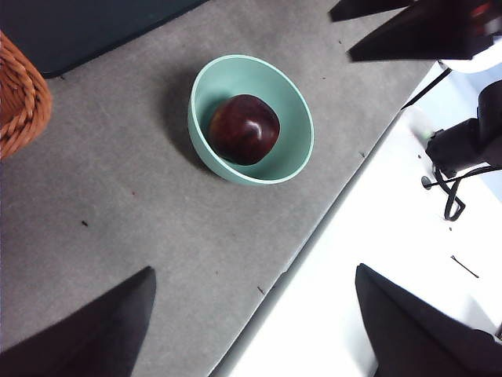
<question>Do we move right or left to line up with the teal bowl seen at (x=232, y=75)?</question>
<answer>left</answer>
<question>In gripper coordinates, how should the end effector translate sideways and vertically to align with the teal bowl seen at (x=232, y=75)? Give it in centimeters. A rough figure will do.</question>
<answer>left: 2 cm, then up: 5 cm</answer>
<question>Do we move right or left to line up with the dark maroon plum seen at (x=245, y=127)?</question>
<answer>left</answer>
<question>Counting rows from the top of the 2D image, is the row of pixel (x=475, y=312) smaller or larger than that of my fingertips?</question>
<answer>larger</answer>
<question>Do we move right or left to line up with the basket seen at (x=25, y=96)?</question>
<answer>left</answer>
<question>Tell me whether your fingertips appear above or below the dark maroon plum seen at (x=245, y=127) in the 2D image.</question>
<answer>below</answer>
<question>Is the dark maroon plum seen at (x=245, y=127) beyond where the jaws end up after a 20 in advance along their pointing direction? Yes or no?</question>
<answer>no</answer>
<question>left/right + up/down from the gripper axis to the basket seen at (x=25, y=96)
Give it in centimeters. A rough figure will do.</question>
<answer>left: 14 cm, then up: 5 cm</answer>
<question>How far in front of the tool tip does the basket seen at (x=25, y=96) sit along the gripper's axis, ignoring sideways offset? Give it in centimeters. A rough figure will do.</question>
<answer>12 cm</answer>
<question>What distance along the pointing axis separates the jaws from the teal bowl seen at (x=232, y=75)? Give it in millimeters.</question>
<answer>243 mm</answer>
